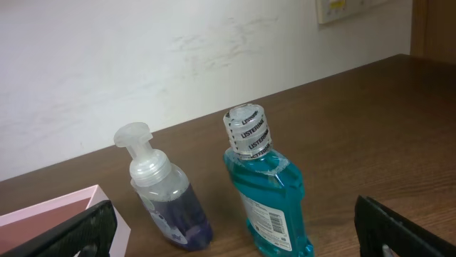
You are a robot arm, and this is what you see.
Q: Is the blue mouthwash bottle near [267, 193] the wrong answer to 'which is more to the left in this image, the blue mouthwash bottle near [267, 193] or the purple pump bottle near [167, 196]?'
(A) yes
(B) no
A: (A)
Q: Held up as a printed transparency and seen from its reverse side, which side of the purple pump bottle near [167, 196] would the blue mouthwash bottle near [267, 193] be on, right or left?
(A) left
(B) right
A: (A)
